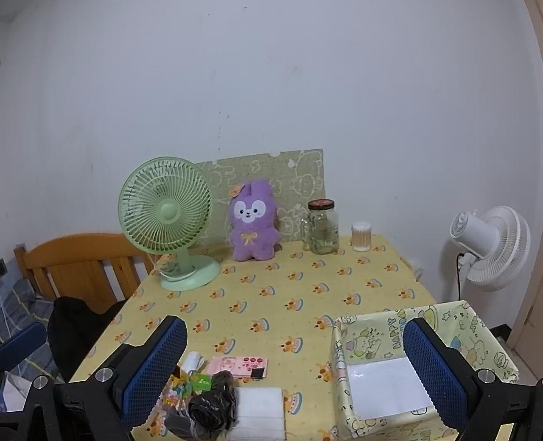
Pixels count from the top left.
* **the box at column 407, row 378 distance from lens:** 0.268 m
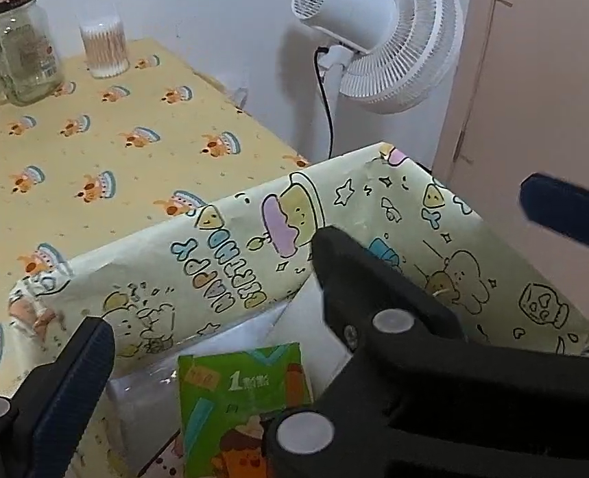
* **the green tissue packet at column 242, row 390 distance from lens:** 0.158 m
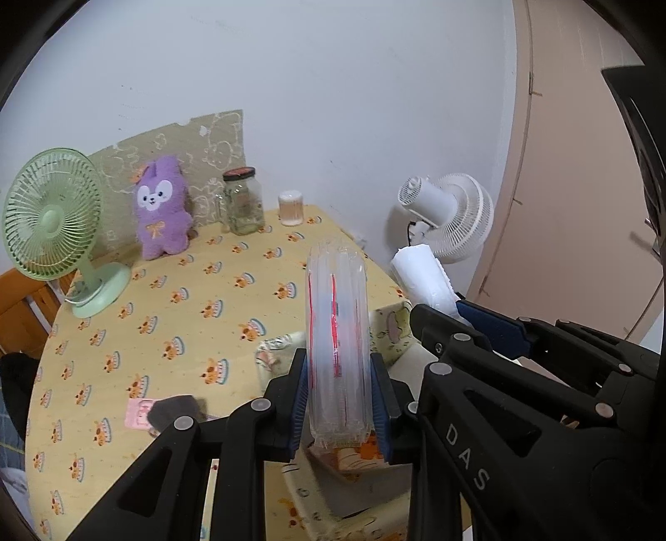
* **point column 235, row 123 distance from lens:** 0.467 m
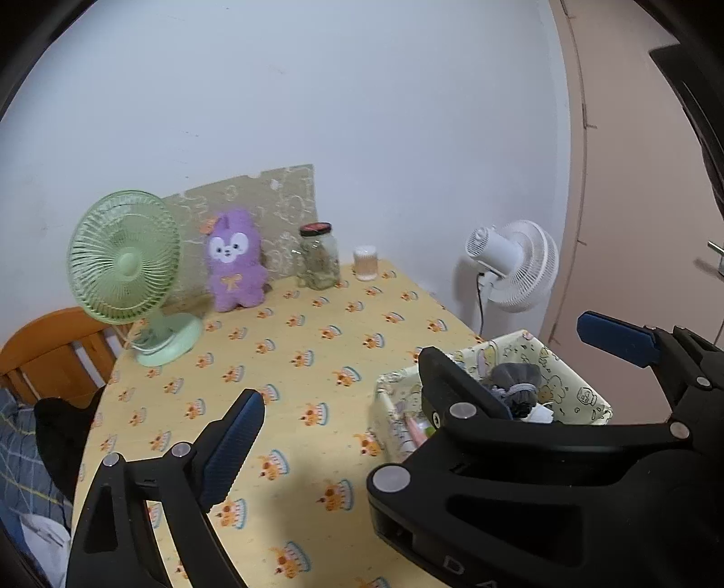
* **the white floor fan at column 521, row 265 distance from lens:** 0.691 m
